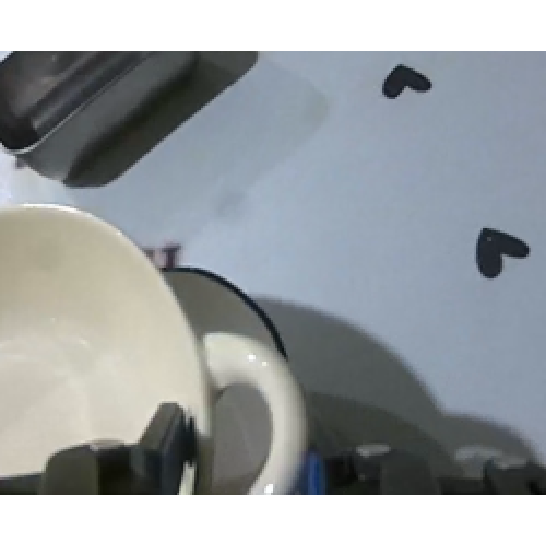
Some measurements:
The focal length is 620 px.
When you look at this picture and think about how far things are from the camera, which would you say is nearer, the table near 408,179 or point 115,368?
Point 115,368.

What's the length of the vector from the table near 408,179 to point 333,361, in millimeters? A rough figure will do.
Around 98 millimetres.

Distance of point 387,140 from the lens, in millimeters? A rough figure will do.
Around 310 millimetres.

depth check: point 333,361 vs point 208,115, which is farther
Point 208,115.

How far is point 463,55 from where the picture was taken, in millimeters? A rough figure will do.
Around 327 millimetres.

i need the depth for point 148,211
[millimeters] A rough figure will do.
Around 325 millimetres.

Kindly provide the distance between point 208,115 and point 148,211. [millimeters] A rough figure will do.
Around 69 millimetres.

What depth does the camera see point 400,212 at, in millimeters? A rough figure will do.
Around 287 millimetres.

